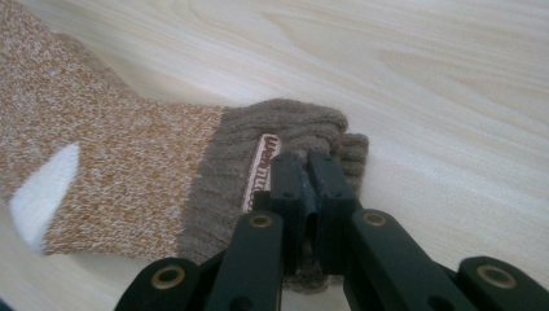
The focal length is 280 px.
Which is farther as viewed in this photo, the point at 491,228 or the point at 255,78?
the point at 255,78

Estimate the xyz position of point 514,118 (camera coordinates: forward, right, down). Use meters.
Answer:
(0.152, 0.131, -0.020)

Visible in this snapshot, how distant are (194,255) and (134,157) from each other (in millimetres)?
72

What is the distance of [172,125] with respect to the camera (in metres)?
0.164

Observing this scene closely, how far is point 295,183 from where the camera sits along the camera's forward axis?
8.6 centimetres

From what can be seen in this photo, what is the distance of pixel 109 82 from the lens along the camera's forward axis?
17.6 centimetres

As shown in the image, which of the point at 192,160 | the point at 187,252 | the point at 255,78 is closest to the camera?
the point at 187,252

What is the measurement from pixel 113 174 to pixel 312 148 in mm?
114

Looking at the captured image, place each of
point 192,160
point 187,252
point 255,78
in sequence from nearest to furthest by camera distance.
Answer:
point 187,252 → point 192,160 → point 255,78

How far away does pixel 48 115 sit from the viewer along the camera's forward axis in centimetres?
16.9

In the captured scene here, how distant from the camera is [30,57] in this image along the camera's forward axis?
6.83 inches

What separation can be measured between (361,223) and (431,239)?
0.335 ft

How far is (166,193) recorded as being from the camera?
0.493ft

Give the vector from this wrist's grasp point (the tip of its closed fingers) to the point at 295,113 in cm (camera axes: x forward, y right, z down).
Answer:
(2.9, 0.2, -2.7)

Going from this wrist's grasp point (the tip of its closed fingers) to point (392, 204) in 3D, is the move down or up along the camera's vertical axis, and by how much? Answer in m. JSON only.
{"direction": "down", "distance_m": 0.020}

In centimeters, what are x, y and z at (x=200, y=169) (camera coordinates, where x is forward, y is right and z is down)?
(15.2, -4.0, 0.7)

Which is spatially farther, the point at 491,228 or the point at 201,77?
the point at 201,77

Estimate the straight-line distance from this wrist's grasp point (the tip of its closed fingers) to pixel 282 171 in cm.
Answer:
2.0

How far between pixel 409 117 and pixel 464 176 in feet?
0.141

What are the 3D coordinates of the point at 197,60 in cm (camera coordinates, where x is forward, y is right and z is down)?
(19.6, -5.3, -6.6)

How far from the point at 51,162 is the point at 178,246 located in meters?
0.096

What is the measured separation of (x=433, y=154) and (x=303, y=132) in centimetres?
7.9

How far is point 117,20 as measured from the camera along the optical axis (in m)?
0.218

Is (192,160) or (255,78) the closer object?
(192,160)

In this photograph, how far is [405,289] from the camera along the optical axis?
1.95 inches

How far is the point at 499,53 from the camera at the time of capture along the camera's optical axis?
0.527 ft

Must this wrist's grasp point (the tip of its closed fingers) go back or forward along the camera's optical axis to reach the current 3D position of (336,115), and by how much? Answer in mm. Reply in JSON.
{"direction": "forward", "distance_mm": 21}
